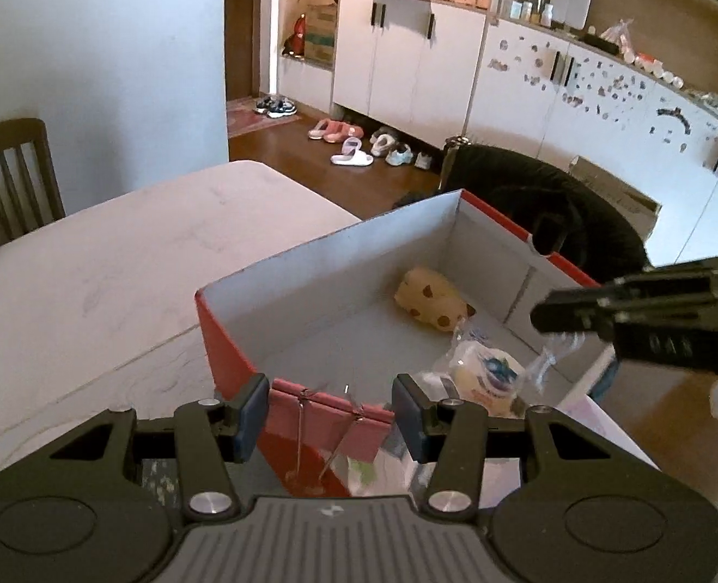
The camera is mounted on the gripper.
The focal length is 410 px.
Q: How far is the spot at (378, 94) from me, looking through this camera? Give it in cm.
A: 214.4 centimeters.
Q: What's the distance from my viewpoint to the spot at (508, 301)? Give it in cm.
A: 39.1 centimeters.
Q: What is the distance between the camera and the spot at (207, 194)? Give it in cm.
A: 50.8 centimeters.
